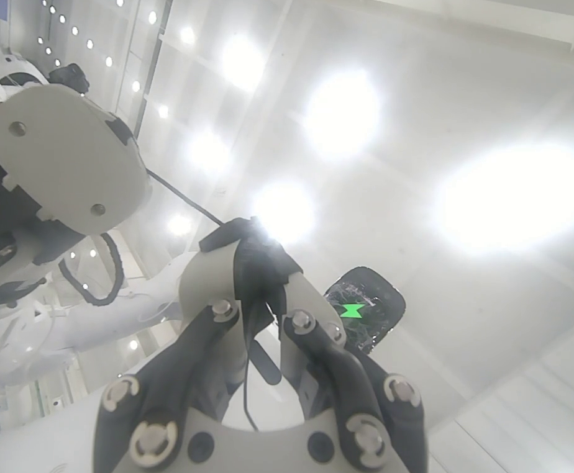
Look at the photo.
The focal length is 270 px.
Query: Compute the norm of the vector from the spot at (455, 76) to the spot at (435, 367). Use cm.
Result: 379.7 centimeters.
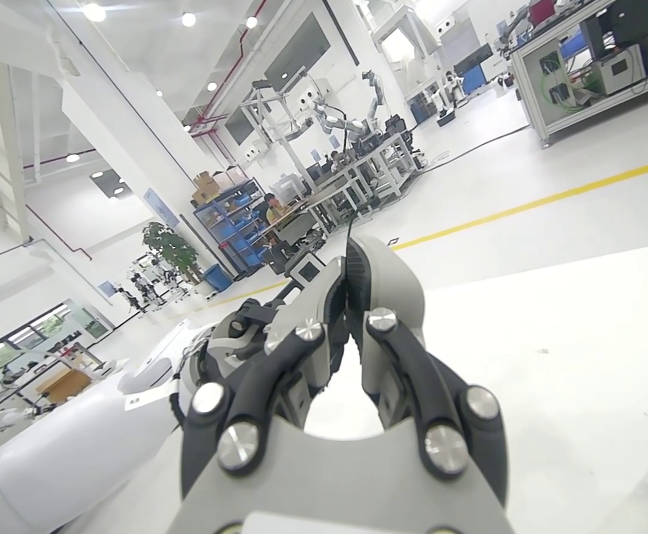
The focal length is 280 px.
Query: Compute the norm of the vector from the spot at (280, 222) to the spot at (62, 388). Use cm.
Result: 282.3 centimeters.
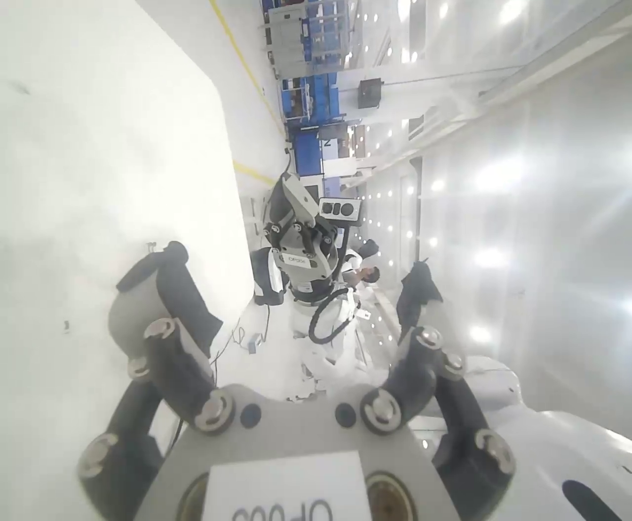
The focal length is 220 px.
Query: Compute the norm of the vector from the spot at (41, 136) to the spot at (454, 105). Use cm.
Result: 665.7 centimeters.
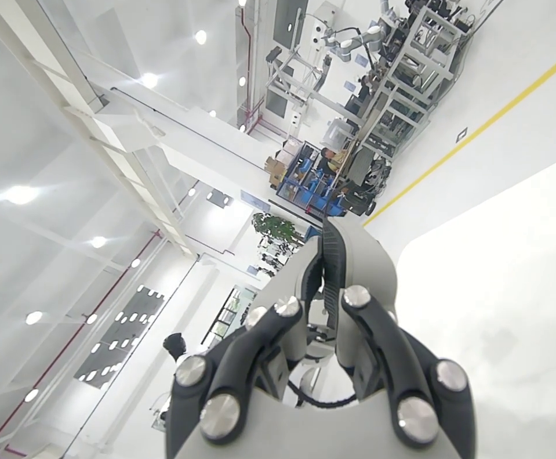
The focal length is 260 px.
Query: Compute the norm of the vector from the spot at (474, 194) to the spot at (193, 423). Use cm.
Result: 204.4 centimeters.
